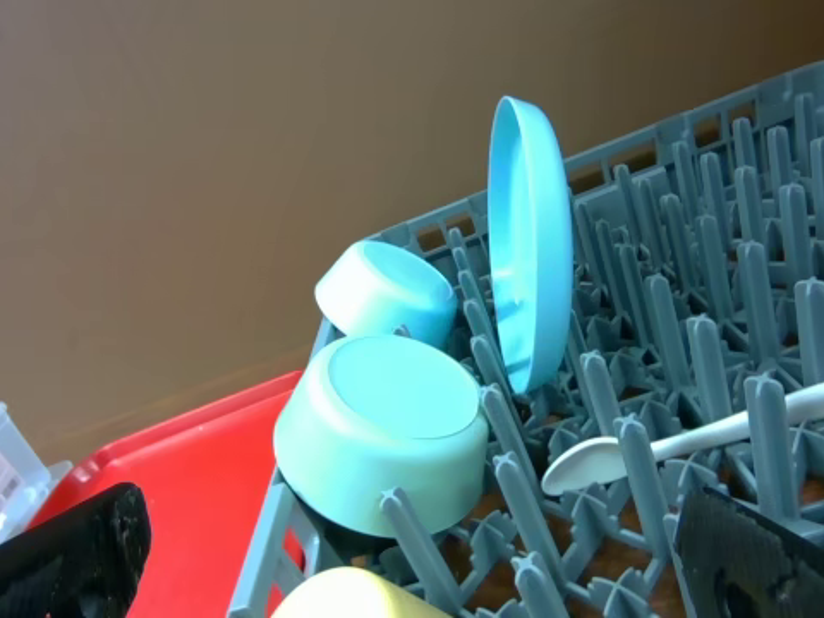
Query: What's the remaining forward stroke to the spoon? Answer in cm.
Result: 15.5 cm.
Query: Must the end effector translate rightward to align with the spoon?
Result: Yes.
